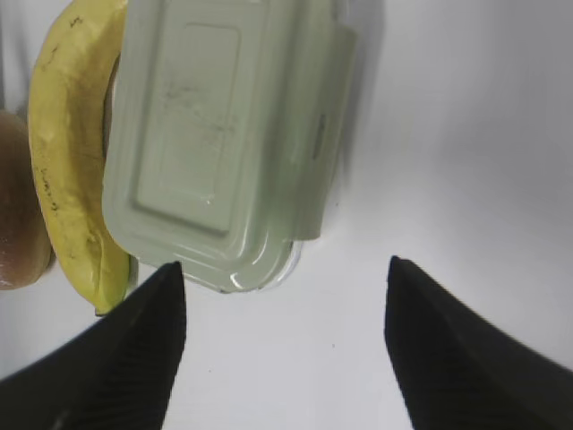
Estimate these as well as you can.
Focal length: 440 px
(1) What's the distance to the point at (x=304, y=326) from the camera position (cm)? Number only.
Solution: 24.5
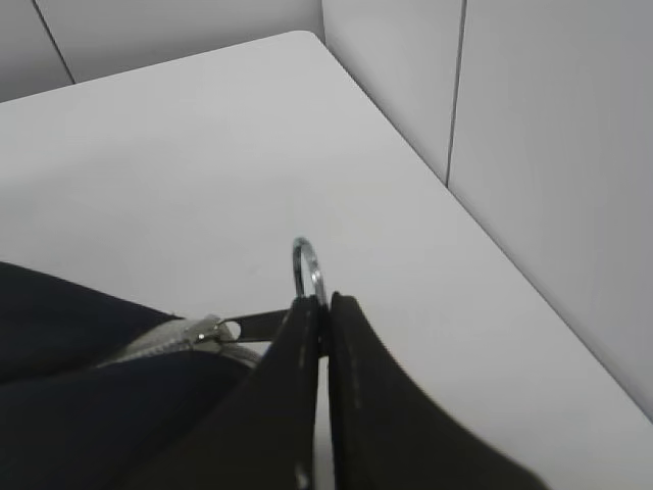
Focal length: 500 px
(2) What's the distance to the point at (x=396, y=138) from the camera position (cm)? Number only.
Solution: 54.0
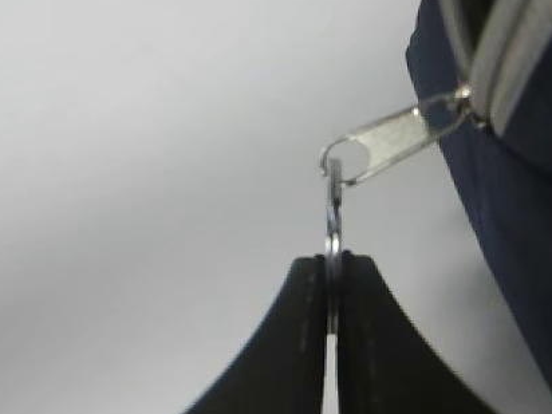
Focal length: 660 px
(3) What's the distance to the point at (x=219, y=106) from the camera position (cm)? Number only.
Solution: 23.8
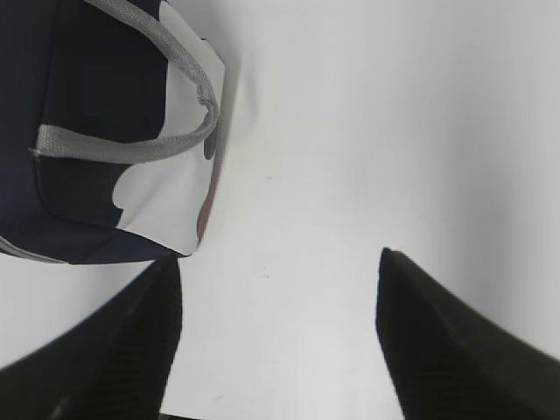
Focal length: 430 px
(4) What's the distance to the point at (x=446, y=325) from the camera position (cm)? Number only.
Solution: 8.2
